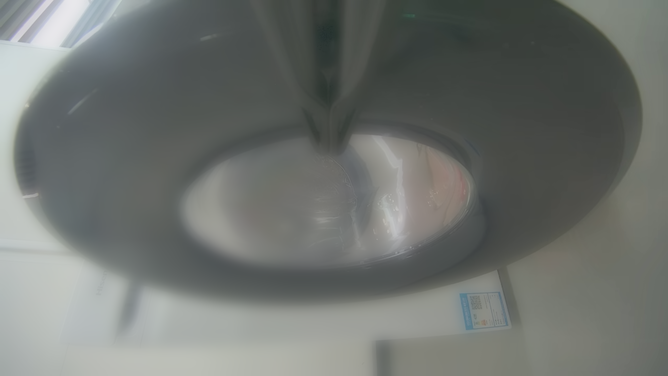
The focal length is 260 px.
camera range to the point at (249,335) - 36 centimetres
